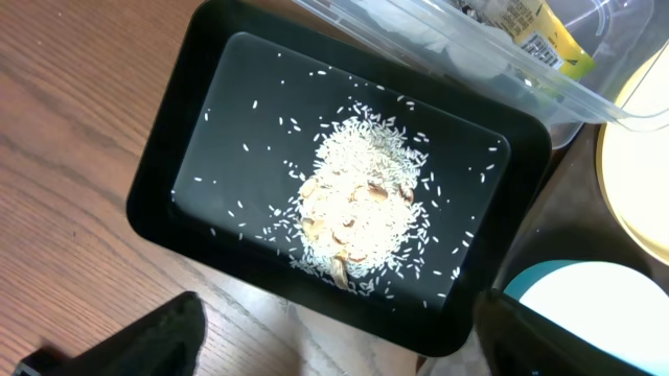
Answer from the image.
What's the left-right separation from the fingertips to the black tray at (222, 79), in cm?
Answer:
Left by 9 cm.
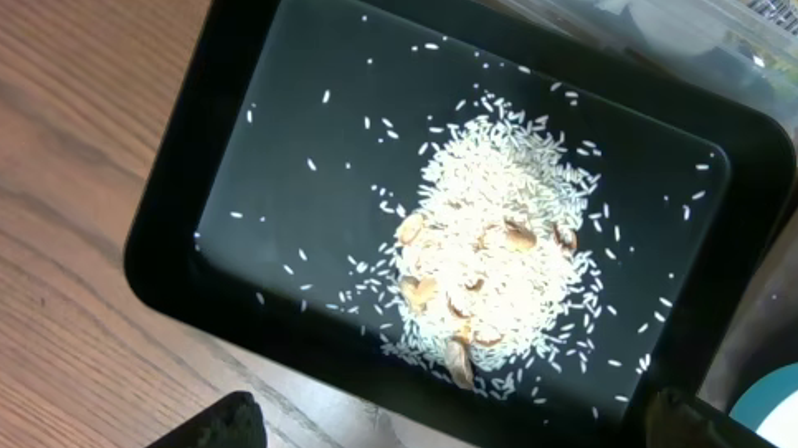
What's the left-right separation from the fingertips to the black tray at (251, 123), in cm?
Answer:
Left by 11 cm.
